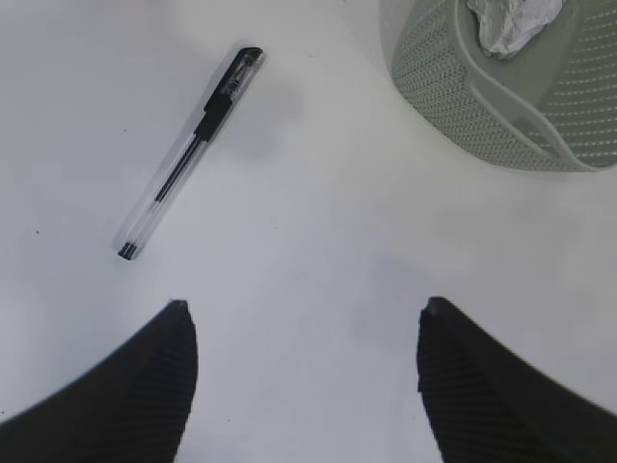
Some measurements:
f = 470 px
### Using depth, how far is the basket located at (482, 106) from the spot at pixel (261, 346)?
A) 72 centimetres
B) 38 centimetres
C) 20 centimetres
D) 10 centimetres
C)

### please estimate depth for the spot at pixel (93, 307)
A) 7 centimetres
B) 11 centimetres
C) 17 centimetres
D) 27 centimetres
D)

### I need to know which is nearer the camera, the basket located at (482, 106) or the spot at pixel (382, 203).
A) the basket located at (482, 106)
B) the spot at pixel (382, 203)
A)

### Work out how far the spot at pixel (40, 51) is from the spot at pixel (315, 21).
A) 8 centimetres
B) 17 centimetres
B)

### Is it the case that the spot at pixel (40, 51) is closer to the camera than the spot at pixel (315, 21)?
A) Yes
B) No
A)

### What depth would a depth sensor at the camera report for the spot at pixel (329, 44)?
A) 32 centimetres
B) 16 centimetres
A)

